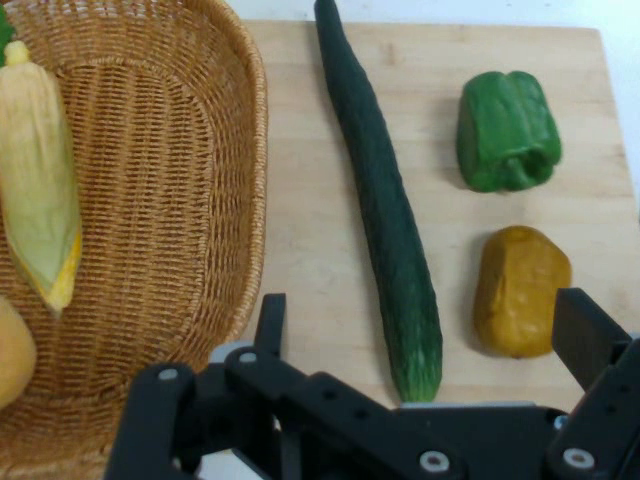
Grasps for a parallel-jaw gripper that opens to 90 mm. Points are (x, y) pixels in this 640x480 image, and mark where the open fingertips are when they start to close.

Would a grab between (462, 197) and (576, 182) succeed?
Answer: No

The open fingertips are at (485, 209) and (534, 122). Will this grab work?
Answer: No

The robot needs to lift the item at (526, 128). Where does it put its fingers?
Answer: [[451, 140], [564, 162]]

